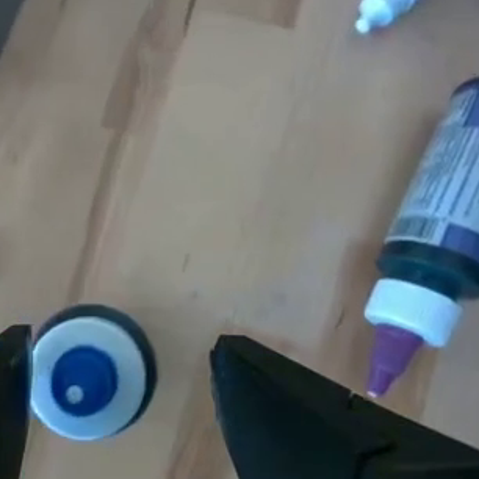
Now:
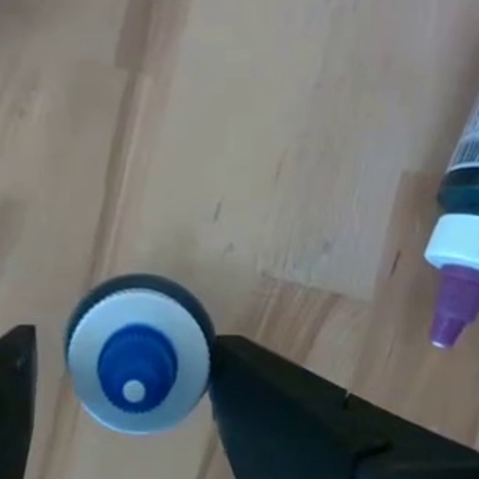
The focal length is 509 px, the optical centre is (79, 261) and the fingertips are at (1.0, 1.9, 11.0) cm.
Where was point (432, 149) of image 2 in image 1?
[374, 220]
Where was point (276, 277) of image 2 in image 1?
[235, 324]
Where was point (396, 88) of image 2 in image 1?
[345, 164]
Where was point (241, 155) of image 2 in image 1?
[210, 213]
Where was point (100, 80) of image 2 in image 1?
[88, 136]
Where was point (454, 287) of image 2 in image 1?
[387, 343]
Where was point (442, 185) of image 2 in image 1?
[380, 253]
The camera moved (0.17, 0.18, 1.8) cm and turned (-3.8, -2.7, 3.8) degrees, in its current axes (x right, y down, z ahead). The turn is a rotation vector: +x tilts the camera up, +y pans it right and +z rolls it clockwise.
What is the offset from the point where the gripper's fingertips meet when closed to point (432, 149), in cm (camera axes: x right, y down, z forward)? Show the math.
Match in image 1: (374, 220)
Lens distortion: small, but there's too little parallax to triangulate reliably
Depth by eye ≈ 17.8 cm
Right of the camera ≈ 12.5 cm
Down from the camera ≈ -4.0 cm
Offset = (right, down, depth) - fingertips = (12.5, -4.0, 17.8) - (1.0, 1.9, 11.0) = (11.5, -5.9, 6.8) cm
Between the fingers? no
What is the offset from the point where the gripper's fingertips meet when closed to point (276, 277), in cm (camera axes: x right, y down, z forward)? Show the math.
Match in image 1: (235, 324)
Lens distortion: small, but there's too little parallax to triangulate reliably
Depth by eye ≈ 18.3 cm
Right of the camera = (x - centre x) × depth / focal length = (276 - 79) × 18.3 / 509 = 7.1 cm
Down from the camera = (y - centre y) × depth / focal length = (277 - 261) × 18.3 / 509 = 0.6 cm
Offset = (right, down, depth) - fingertips = (7.1, 0.6, 18.3) - (1.0, 1.9, 11.0) = (6.1, -1.3, 7.3) cm
Between the fingers? no
